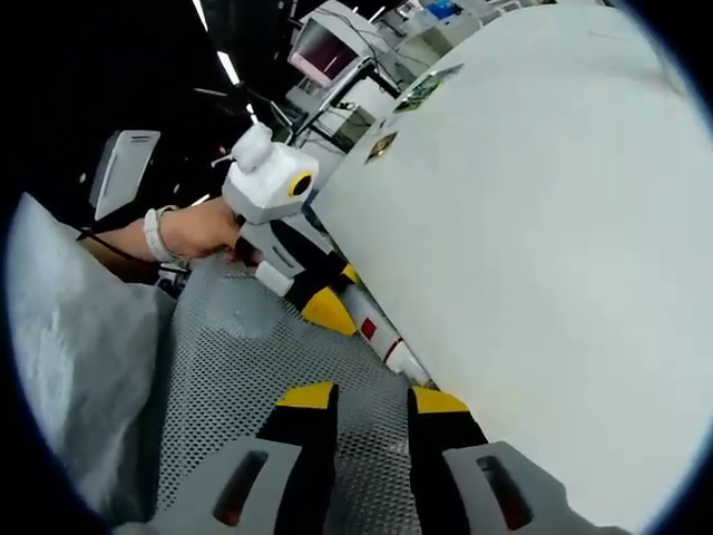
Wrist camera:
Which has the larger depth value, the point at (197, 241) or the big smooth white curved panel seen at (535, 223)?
The point at (197, 241)
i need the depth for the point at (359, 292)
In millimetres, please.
Approx. 218 millimetres
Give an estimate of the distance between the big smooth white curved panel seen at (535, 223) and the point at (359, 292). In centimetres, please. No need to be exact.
Approx. 16 centimetres
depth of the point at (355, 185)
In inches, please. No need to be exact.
Approx. 14 inches
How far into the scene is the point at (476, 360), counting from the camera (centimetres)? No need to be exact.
Approx. 11 centimetres
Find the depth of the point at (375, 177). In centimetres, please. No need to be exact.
Approx. 31 centimetres
